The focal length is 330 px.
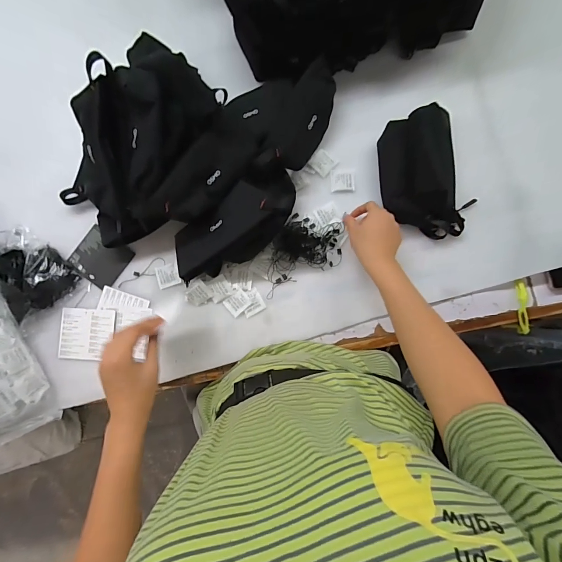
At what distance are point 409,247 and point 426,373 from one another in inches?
10.52

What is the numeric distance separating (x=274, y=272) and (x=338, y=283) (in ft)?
0.372

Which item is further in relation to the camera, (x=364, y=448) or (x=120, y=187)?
(x=120, y=187)

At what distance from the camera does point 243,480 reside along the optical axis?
0.238 meters

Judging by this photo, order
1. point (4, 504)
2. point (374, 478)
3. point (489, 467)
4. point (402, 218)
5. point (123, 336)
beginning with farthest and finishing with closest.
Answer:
point (4, 504)
point (402, 218)
point (123, 336)
point (489, 467)
point (374, 478)

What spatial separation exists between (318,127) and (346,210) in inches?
5.99

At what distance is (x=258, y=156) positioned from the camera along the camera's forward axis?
20.50 inches

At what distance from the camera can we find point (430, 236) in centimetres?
57.2

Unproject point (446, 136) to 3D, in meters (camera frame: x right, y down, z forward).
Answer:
(0.282, -0.246, 0.576)

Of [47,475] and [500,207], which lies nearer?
[500,207]

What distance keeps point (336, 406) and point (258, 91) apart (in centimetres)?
54.3

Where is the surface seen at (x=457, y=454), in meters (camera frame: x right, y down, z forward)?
(0.161, 0.158, 0.292)

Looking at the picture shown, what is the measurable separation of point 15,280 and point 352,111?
65.2 centimetres

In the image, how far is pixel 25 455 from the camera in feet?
3.533

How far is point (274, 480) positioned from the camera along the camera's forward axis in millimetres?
228

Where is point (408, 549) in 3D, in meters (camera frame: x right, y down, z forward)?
(0.068, 0.143, 0.167)

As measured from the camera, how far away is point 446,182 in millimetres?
540

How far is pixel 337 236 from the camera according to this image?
1.900 ft

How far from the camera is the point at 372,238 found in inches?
19.38

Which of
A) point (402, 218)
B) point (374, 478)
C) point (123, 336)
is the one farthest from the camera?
point (402, 218)

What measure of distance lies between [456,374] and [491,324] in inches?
10.87

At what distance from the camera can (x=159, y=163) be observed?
48.3 cm
